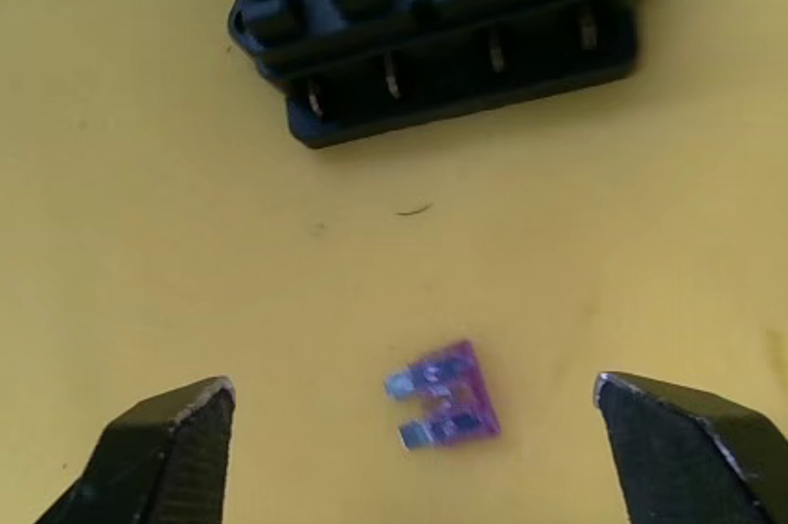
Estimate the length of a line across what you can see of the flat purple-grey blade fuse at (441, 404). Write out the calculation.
Physical size ≈ 1.7 cm
Edges: (426, 355), (454, 443)
Size in the image = √((454 − 426)² + (443 − 355)²) = 92 px
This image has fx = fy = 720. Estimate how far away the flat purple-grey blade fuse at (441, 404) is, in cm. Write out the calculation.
Depth = focal length × physical size ÷ size in the image = 720 × 1.7 ÷ 92 = 13.3 cm
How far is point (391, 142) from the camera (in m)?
0.138
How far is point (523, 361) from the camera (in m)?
0.131
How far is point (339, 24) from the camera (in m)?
0.117
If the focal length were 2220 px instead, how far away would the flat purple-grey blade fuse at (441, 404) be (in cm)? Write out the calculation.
Depth = focal length × physical size ÷ size in the image = 2220 × 1.7 ÷ 92 = 41.0 cm
